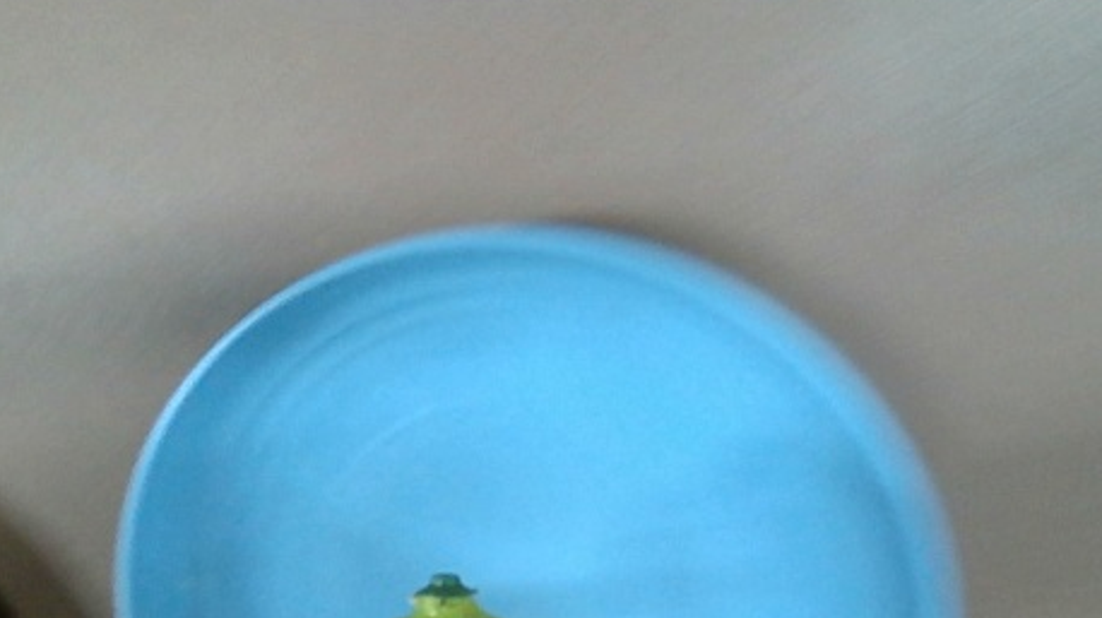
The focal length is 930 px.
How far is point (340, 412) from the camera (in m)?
0.23
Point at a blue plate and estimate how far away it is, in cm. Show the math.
Pixel: (559, 414)
Endpoints: (130, 488), (955, 581)
Apparent span = √((955 − 130)² + (581 − 488)²) = 830 px
True span ≈ 20.3 cm
Distance = focal length × true span ÷ apparent span = 930 × 20.3 ÷ 830 = 22.7 cm
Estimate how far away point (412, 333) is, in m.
0.22
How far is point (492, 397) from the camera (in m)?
0.22
